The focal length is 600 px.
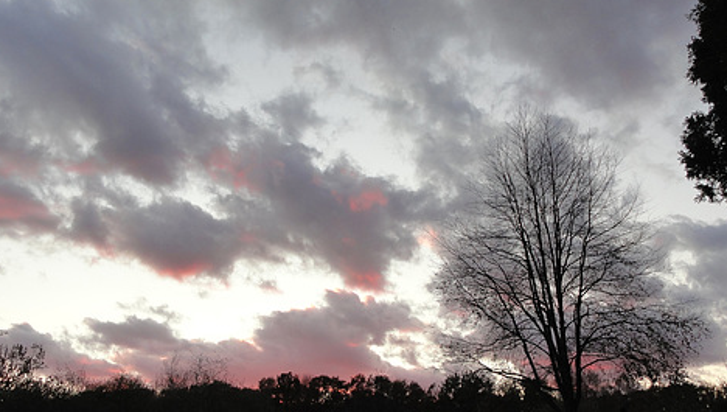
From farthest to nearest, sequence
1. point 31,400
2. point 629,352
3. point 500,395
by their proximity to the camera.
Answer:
point 500,395 > point 629,352 > point 31,400

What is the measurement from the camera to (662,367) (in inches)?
950

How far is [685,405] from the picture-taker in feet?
76.9

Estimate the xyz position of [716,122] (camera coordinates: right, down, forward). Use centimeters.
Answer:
(1082, -256, 1861)

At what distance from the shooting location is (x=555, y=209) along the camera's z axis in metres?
27.4

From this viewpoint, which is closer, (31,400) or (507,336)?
(31,400)

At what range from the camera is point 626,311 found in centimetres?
2503

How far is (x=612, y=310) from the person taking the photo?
2534 centimetres

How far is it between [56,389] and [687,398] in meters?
24.5

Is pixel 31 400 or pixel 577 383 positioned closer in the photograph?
pixel 31 400

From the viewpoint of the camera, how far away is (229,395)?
25.4 m

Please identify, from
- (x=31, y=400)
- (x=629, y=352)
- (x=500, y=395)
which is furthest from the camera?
(x=500, y=395)

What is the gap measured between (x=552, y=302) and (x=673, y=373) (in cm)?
537

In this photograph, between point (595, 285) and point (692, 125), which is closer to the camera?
point (692, 125)

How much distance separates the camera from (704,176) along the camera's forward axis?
19.2m

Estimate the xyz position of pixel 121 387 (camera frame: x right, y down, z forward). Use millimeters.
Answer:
(-9554, 7182, 23065)

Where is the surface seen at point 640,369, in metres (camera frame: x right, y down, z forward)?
(11.38, 6.71, 24.40)

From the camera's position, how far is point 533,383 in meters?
26.1

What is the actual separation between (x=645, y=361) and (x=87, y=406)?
2144 centimetres

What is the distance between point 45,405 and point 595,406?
41.3 metres

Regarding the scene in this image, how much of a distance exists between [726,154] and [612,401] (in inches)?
1439

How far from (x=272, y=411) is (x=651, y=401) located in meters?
16.7

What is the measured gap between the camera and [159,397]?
22571 mm
